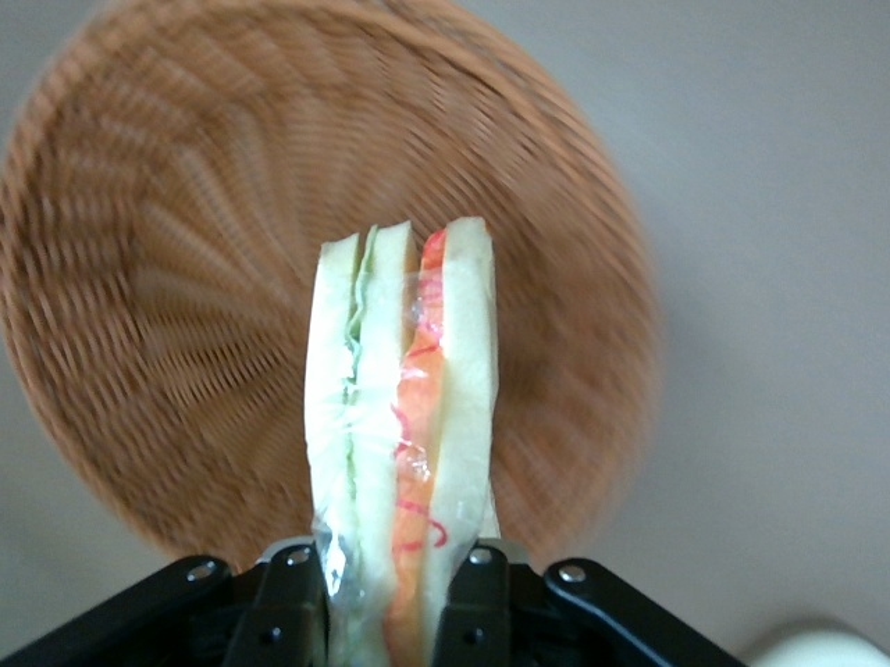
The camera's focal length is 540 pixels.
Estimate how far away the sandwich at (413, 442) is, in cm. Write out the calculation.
True size ~ 4.0 cm
Opposite edges: (306, 442), (490, 442)
Size in the image = 490 - 306 = 184 px
Depth = focal length * true size / size in the image = 540 * 4.0 / 184 = 11.7 cm
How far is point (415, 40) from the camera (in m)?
0.187
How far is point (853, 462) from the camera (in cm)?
27.3
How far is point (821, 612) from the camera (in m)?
0.303
